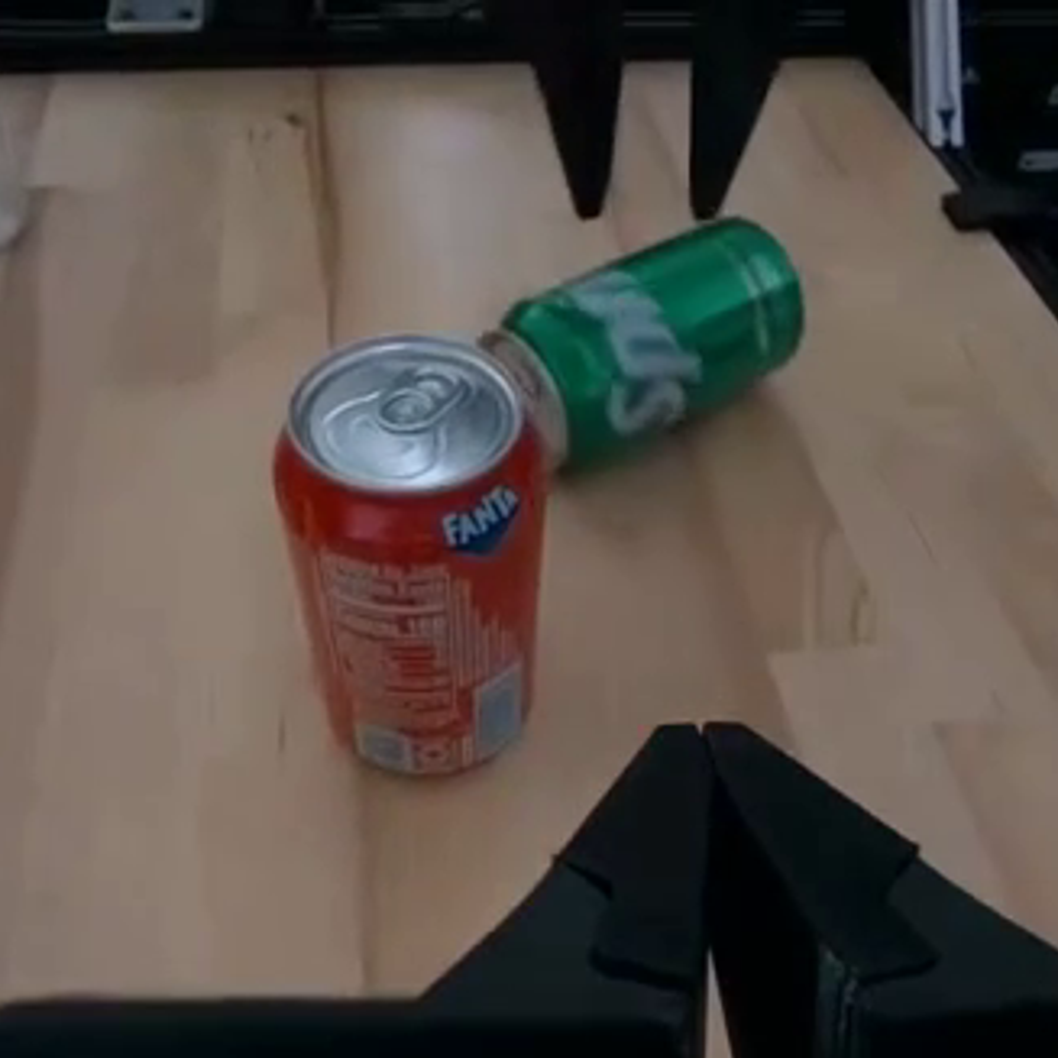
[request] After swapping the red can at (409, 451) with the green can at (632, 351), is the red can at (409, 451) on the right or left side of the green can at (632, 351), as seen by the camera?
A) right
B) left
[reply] A
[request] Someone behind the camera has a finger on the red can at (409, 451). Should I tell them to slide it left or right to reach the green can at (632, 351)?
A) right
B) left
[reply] A
